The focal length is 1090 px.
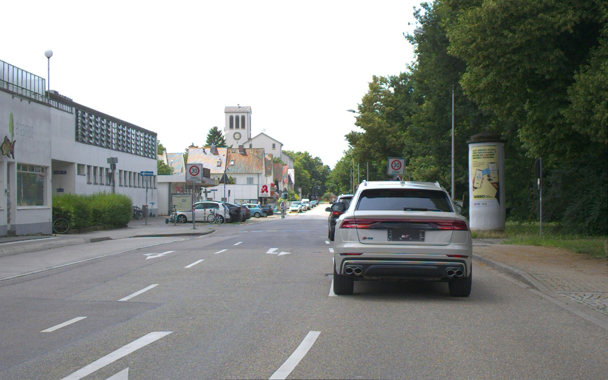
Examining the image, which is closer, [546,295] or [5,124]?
[546,295]

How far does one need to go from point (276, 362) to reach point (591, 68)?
17.2m

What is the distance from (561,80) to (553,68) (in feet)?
8.22

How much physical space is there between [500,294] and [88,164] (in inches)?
2132

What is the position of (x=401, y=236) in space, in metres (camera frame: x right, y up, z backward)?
(1.34, -0.67, -14.55)

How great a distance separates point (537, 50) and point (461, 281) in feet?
33.3

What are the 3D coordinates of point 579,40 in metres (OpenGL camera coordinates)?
(6.34, 3.31, -24.79)

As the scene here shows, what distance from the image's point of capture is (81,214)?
45446 millimetres

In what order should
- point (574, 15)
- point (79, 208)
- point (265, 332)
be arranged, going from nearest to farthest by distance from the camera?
1. point (265, 332)
2. point (574, 15)
3. point (79, 208)

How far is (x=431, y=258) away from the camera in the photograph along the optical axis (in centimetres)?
1443

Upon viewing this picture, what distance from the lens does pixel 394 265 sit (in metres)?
14.5

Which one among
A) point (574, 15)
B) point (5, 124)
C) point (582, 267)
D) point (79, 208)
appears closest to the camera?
point (582, 267)

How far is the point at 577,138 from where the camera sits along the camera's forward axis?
26034mm

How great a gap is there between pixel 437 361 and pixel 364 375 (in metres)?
1.12

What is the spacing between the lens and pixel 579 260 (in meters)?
22.7

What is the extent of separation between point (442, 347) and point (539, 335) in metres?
1.57

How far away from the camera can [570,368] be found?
9329 mm

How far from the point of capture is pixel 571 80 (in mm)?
24719

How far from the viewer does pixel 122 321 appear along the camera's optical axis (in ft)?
42.4

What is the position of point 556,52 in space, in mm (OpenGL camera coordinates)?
(5861, 3065, -24954)

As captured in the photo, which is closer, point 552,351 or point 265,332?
point 552,351

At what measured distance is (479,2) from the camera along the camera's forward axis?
24.0 meters

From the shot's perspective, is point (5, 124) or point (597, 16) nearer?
point (597, 16)
